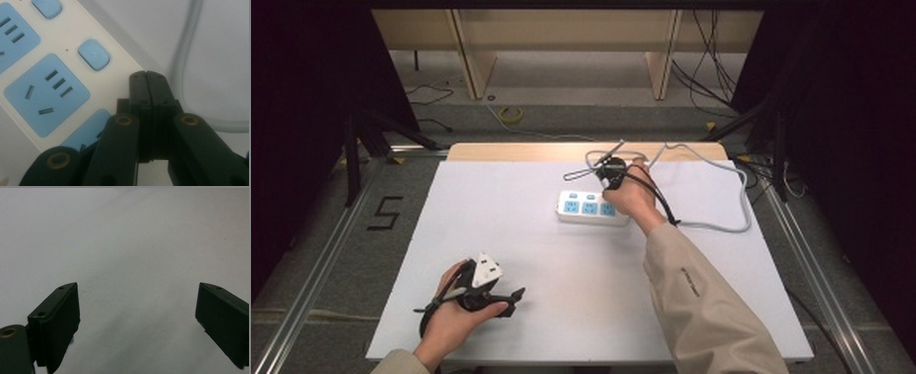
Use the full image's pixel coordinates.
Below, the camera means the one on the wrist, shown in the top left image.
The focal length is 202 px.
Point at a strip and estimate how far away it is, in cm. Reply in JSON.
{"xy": [38, 70], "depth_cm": 11.1}
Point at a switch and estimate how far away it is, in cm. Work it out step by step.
Location: (94, 55)
Opposite edges: (83, 42), (105, 65)
Apparent size = √((105 − 83)² + (65 − 42)²) = 32 px
Physical size ≈ 1.9 cm
Depth = focal length × physical size / apparent size = 202 × 1.9 / 32 = 12.0 cm
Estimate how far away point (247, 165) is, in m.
0.057
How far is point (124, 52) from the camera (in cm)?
11.9
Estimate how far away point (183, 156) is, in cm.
6.2
